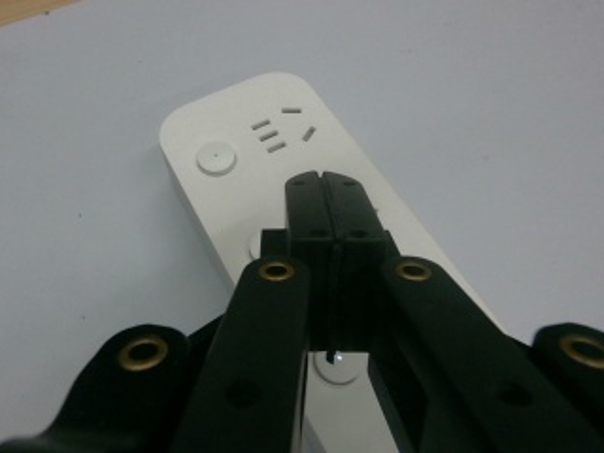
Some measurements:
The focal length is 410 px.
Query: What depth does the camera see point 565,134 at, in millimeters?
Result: ~211 mm
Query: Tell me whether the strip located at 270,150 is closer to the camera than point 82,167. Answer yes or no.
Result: Yes
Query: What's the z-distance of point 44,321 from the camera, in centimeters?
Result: ~15.3 cm
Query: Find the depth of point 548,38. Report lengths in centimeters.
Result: ~24.6 cm
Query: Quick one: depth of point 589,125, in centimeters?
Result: ~21.5 cm
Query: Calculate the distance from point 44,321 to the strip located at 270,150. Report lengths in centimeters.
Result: ~10.9 cm
